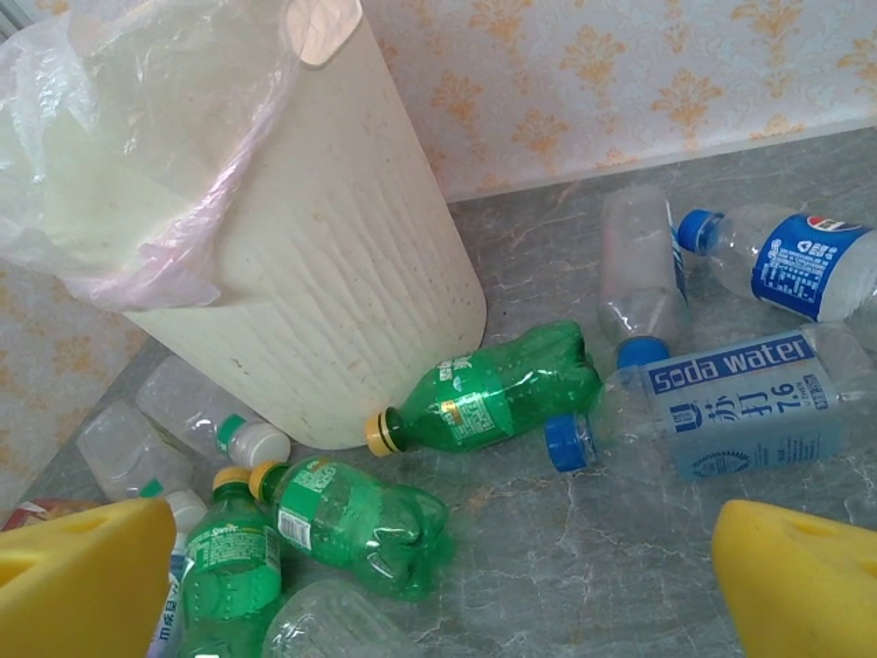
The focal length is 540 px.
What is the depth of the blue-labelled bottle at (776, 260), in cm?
32.9
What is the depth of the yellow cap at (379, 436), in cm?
36.9
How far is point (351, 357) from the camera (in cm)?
35.0
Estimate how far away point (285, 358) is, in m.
0.34
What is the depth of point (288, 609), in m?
0.28
